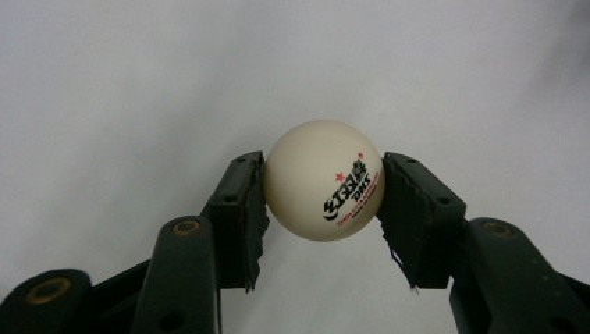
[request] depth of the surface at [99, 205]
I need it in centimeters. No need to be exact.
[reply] Approximately 17 cm.
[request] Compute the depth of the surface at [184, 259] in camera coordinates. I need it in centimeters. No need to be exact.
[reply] Approximately 6 cm.
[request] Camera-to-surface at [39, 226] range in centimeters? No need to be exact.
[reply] Approximately 17 cm.
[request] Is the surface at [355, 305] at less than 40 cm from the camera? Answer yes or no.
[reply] Yes.
